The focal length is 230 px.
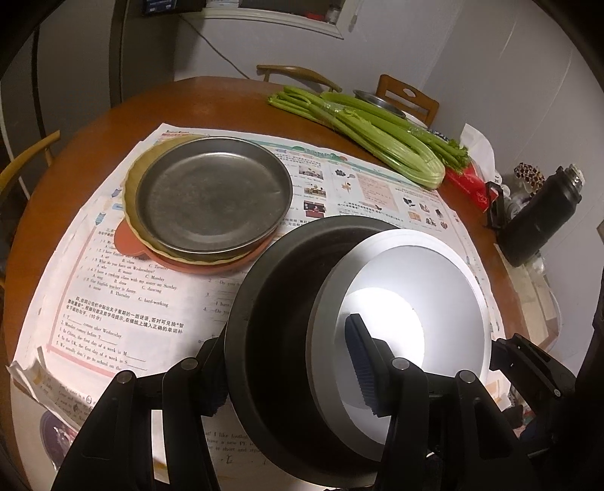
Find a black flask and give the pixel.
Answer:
[540,215]

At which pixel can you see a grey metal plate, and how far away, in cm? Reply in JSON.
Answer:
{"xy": [213, 193], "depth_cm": 20.1}

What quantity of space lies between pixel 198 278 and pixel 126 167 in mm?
201

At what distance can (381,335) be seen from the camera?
0.130 m

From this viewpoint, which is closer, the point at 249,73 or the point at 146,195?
the point at 146,195

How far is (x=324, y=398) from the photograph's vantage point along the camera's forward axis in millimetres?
69

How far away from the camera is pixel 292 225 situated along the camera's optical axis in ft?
0.777

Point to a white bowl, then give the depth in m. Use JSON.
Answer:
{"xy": [427, 287], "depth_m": 0.125}

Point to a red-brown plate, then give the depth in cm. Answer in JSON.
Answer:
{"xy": [128, 242], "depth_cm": 14.9}

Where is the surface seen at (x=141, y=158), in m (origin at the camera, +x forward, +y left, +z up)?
(0.169, 0.147, 0.095)

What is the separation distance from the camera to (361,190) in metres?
0.308

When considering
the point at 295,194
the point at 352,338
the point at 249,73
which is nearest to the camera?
the point at 352,338

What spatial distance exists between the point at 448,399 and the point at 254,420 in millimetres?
77

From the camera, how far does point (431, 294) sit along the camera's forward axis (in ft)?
0.413

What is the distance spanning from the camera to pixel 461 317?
0.110 meters

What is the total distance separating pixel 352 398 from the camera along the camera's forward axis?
10.9 cm

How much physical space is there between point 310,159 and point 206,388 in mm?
322

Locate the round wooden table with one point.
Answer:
(94, 128)

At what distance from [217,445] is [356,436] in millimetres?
107

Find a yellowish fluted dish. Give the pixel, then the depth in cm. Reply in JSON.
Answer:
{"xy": [130, 189], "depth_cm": 15.4}

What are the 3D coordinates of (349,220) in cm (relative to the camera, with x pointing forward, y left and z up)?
(13.4, -3.0, 2.3)

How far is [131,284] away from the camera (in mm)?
156

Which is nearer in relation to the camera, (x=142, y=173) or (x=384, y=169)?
(x=142, y=173)
